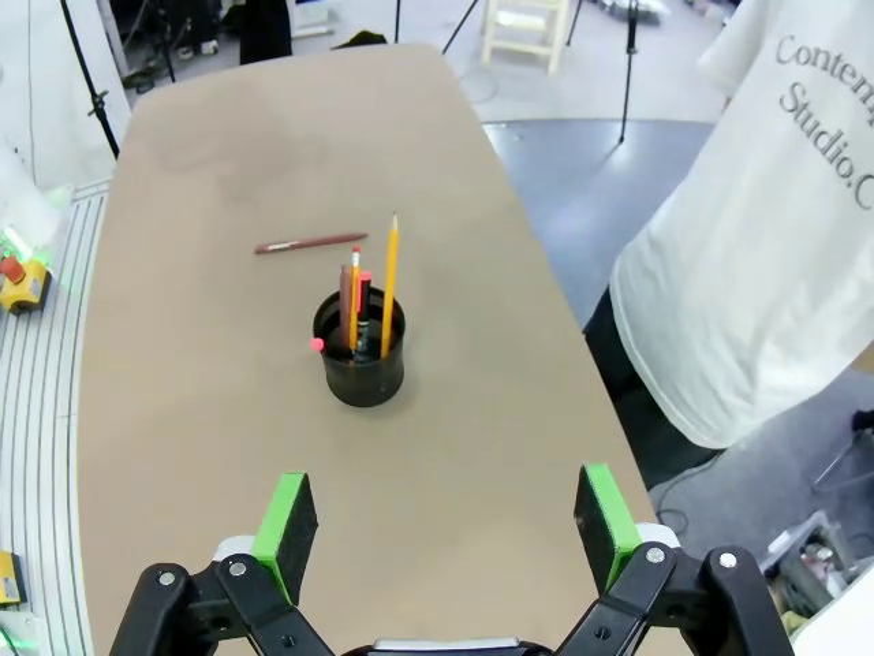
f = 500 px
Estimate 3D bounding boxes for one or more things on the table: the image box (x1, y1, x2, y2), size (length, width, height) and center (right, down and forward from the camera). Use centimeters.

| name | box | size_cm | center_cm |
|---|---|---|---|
| black pencil cup | [313, 287, 406, 407] | [8.1, 7.7, 9.4] | [-7.1, 2.8, 47.9] |

